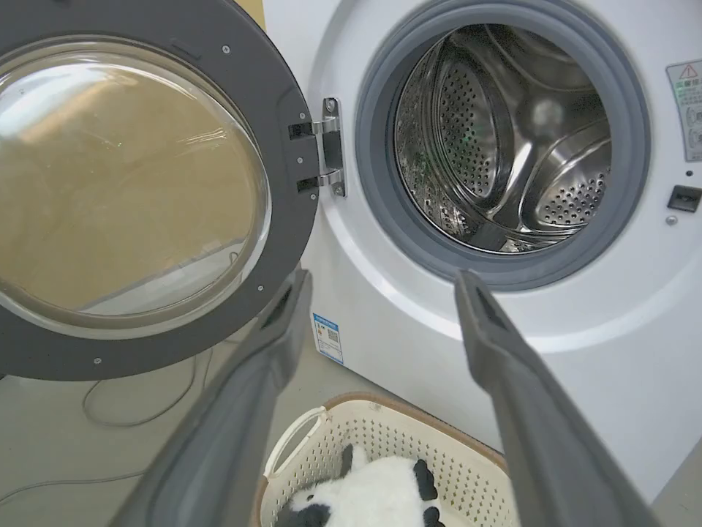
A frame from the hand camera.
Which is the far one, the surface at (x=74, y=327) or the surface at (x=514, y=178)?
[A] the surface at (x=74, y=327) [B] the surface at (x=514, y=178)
[B]

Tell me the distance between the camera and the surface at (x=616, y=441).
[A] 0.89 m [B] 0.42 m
[B]

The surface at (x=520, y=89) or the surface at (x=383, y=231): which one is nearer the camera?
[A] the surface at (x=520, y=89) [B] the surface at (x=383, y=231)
[B]

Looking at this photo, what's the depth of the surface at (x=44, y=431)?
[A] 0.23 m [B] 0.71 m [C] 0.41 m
[B]

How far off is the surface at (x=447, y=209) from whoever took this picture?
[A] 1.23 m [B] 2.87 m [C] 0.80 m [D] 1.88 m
[C]

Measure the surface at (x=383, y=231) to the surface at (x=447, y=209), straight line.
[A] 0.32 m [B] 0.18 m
[A]

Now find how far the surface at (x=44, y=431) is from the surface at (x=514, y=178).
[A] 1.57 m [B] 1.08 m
[B]

